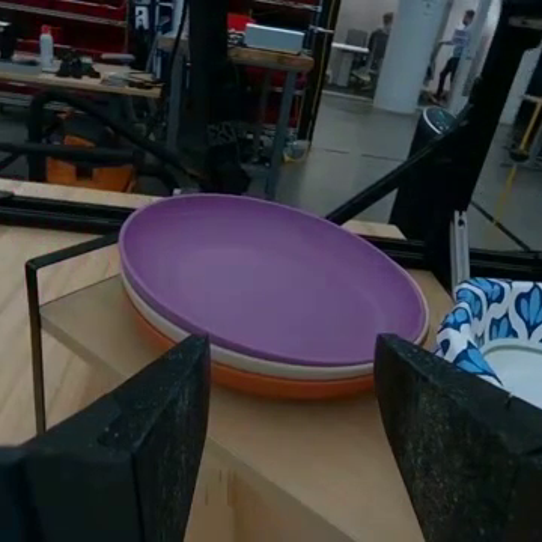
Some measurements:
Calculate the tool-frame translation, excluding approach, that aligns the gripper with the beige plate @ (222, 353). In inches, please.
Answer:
left by 1.1 in; down by 2.4 in
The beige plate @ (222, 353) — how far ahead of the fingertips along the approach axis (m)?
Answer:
0.116 m
